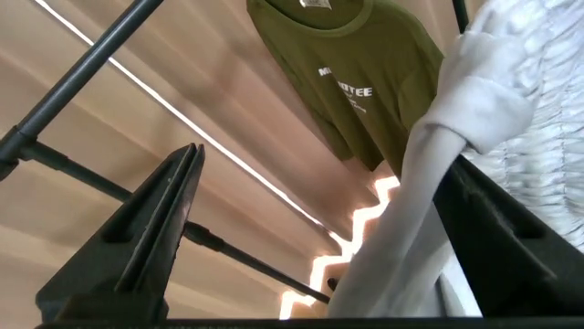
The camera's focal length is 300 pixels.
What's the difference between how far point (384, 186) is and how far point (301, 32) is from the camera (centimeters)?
69.0
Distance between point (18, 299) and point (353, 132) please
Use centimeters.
88.1
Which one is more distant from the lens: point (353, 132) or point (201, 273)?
point (201, 273)
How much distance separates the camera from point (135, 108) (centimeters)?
64.3
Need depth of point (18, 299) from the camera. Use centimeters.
65.7
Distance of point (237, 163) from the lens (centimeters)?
83.3
